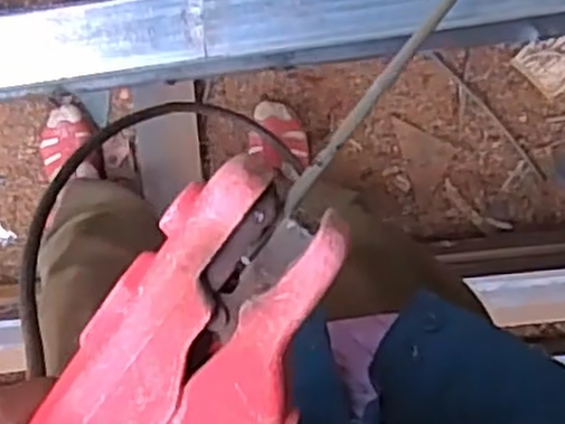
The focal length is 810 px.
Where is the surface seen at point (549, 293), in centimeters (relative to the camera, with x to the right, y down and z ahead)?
(37.5, 11.1, 119.0)

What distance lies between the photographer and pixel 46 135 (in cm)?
128.5

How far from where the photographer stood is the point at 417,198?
132.3 cm

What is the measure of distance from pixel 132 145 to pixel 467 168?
1.767ft

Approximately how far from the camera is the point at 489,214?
1.334 metres

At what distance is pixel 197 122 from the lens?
128.8 centimetres

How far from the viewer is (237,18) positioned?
1.290 feet

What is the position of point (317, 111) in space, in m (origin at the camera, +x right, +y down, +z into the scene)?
(0.056, -0.163, 1.304)

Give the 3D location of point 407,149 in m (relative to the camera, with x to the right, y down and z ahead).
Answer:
(0.199, -0.101, 1.306)

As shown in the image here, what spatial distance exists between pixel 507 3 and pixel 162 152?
956 millimetres

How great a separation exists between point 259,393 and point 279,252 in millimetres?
48

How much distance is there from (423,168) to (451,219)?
3.74 inches

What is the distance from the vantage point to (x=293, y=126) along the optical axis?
1289 mm

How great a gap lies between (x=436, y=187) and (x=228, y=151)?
13.26 inches

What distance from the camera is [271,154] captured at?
4.139ft

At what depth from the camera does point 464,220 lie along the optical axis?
1.331 metres

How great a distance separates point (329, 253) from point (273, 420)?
6.4 centimetres

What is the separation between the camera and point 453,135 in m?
1.301
